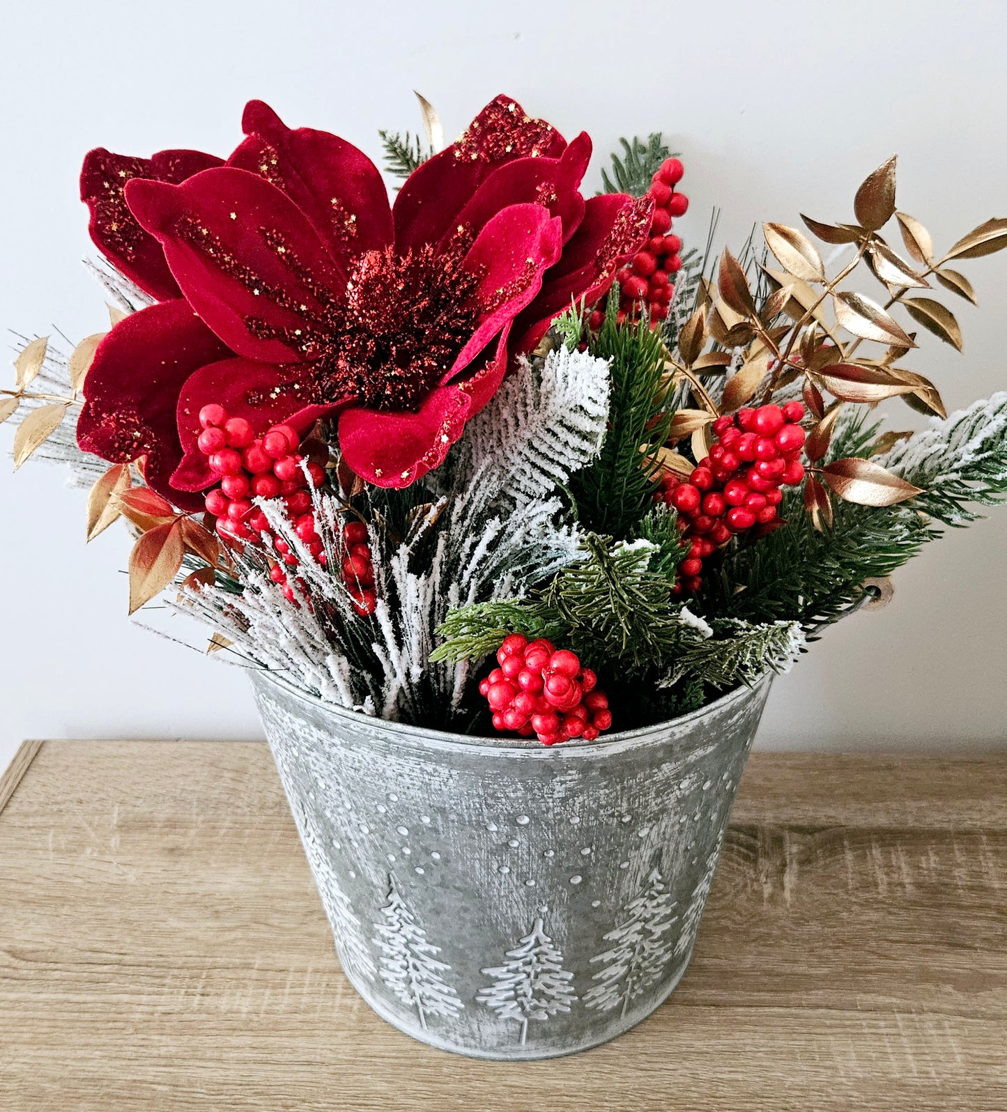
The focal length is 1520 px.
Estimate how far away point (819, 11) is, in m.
0.64
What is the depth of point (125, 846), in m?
0.77
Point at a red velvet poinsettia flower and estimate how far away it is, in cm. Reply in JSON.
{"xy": [336, 288], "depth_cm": 54.9}
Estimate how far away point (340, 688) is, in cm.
53.1
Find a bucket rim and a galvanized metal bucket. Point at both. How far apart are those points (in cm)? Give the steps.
Bucket rim: pixel (507, 744), depth ≈ 52.3 cm
Galvanized metal bucket: pixel (510, 863), depth ≈ 57.1 cm
Difference across the image ≈ 5.0 cm
Depth difference = 57.1 - 52.3 = 4.8 cm
Distance = sqrt(difference across the image^2 + depth difference^2) = sqrt(5.0^2 + 4.8^2) = 6.9 cm
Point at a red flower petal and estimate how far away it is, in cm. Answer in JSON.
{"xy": [244, 260], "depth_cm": 53.3}
